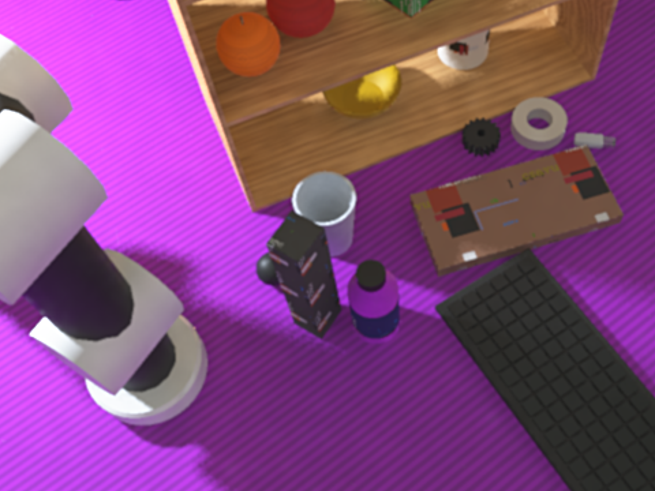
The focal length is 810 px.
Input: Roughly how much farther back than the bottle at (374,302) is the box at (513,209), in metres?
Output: About 0.123 meters.
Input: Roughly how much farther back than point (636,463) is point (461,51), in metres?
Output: About 0.227 meters.
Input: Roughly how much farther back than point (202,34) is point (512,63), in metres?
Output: About 0.154 meters.
